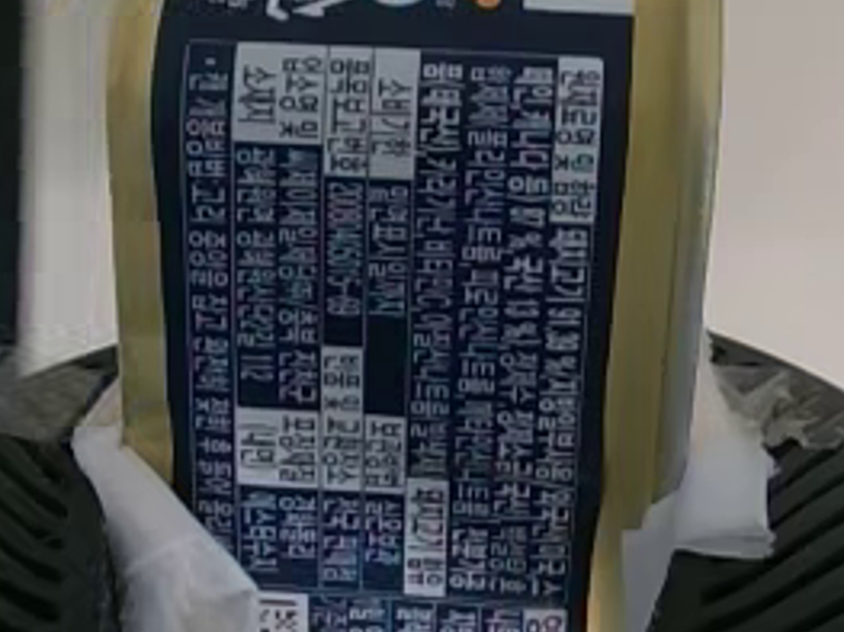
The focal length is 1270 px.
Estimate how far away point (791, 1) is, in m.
0.23
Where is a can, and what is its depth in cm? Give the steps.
Pixel: (415, 174)
Endpoints: (123, 405), (688, 405)
Apparent size = 688 - 123 = 565 px
True size ~ 4.5 cm
Distance = focal length * true size / apparent size = 1270 * 4.5 / 565 = 10.1 cm
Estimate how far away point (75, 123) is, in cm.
21.1
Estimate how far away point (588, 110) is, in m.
0.09
